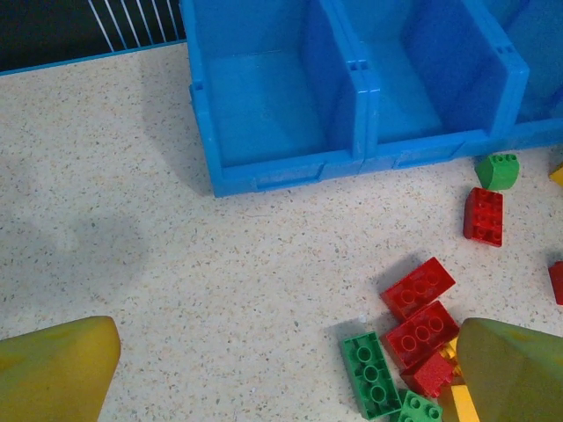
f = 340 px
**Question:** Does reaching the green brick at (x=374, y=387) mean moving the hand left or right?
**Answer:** Right

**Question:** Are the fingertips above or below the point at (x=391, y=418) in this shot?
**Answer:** Above

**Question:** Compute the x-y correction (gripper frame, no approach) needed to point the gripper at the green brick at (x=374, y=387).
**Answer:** Right: 0.074 m, down: 0.189 m

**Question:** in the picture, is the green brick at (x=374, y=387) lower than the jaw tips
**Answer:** Yes

